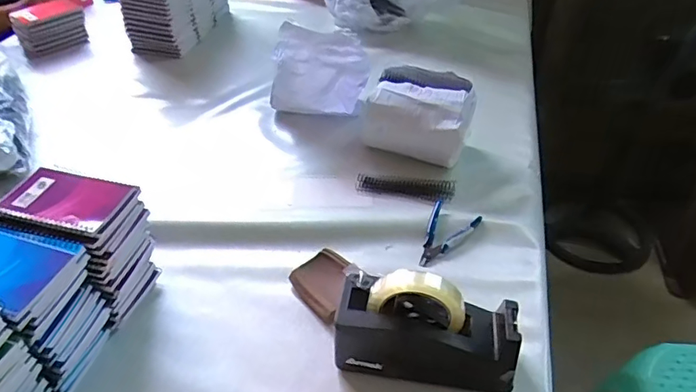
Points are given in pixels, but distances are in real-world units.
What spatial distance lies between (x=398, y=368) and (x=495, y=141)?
1.737ft

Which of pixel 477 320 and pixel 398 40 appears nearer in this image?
pixel 477 320

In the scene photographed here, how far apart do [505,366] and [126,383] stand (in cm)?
43.0

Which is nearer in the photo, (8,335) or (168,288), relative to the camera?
(8,335)

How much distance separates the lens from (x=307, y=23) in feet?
4.81

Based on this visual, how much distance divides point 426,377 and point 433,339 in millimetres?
69

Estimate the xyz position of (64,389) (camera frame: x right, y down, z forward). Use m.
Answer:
(-0.320, 0.218, 0.564)

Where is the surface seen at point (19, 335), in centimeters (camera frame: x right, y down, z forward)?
(-30.7, 13.1, 46.7)

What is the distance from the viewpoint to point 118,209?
58.6 cm

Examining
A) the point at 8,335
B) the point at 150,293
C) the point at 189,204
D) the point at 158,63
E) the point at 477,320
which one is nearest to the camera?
the point at 8,335

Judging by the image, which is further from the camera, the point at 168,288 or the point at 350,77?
the point at 350,77

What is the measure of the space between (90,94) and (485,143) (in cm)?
100.2

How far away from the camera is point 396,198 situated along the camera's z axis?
827 millimetres

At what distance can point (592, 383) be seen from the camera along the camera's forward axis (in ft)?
5.68

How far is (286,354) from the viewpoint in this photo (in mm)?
612

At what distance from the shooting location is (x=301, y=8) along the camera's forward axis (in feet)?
4.84

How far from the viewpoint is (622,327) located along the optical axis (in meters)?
1.82

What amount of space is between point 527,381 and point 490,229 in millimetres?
252

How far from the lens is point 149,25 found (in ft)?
3.88

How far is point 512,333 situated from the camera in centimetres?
52.8

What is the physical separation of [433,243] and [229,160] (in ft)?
2.40

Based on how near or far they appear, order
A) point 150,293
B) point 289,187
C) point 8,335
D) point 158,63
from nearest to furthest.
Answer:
point 8,335 → point 150,293 → point 289,187 → point 158,63

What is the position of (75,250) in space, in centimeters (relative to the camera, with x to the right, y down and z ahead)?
(-28.6, 5.7, 52.5)
